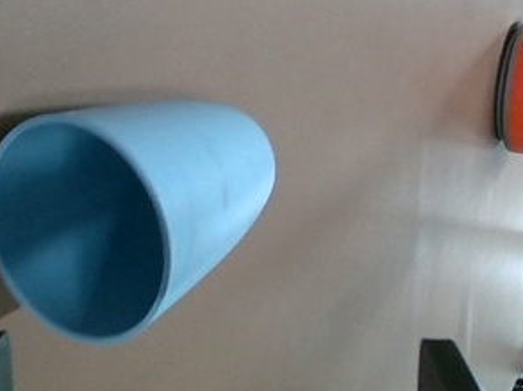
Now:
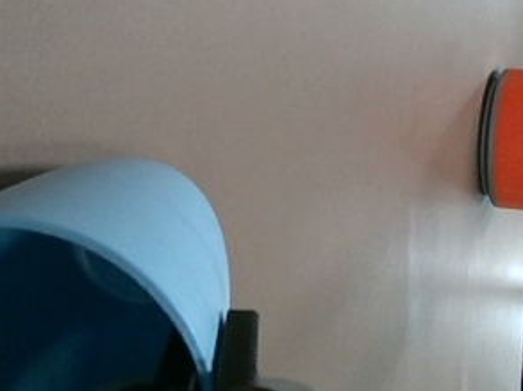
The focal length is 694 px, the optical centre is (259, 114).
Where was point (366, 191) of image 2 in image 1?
[382, 123]
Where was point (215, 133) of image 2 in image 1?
[251, 59]
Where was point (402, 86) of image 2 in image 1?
[421, 31]
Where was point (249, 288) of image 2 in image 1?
[274, 193]
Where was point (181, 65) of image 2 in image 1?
[225, 0]
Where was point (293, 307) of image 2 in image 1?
[312, 216]
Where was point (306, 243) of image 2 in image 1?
[325, 162]
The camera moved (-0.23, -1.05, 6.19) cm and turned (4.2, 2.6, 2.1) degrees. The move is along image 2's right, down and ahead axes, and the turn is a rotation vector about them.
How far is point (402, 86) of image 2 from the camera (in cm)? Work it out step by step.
In image 1: (421, 31)
Lens distortion: small
Without the rotation = (421, 31) rotated by (-4.2, -2.6, -2.1) degrees = (385, 78)
Shift in x = 385 - 402 = -17 px
Pixels from centre = 385 - 259 = 126 px
Depth = (focal length × move right - pixels from centre × move ahead) / shift = (694 × (-0.23) - 126 × 6.19) / (-17) = (-159.62 - 779.94) / (-17) = -939.56 / (-17) = 55.3 cm
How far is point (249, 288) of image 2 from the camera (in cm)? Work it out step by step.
In image 1: (274, 193)
Lens distortion: small
Without the rotation = (274, 193) rotated by (-4.2, -2.6, -2.1) degrees = (246, 245)
Shift in y = 245 - 288 = -43 px
Pixels from centre = 245 - 114 = 131 px
Depth = (focal length × move down - pixels from centre × move ahead) / shift = (694 × (-1.05) - 131 × 6.19) / (-43) = (-728.7 - 810.89) / (-43) = -1539.59 / (-43) = 35.8 cm
